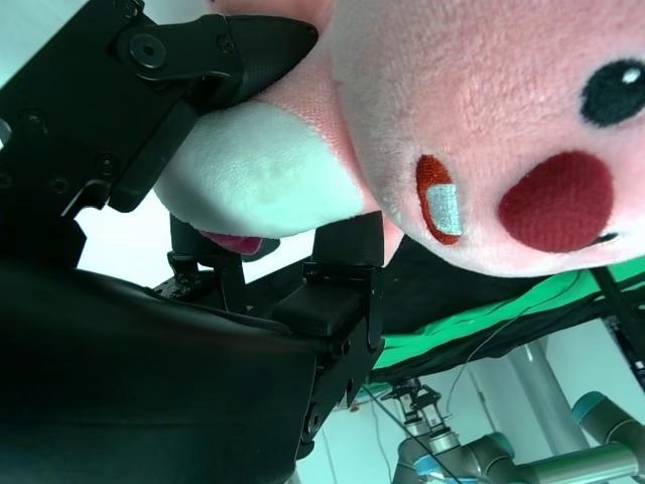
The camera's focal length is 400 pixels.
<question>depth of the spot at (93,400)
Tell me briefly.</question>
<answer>The estimated depth of the spot at (93,400) from the camera is 55 mm.</answer>
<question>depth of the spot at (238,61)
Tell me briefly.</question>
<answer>The estimated depth of the spot at (238,61) from the camera is 79 mm.</answer>
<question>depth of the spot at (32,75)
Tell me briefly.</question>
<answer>The estimated depth of the spot at (32,75) from the camera is 64 mm.</answer>
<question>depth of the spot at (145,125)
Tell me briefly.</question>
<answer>The estimated depth of the spot at (145,125) from the camera is 71 mm.</answer>
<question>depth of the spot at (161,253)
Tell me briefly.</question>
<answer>The estimated depth of the spot at (161,253) from the camera is 398 mm.</answer>
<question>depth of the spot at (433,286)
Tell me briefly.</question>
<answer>The estimated depth of the spot at (433,286) from the camera is 847 mm.</answer>
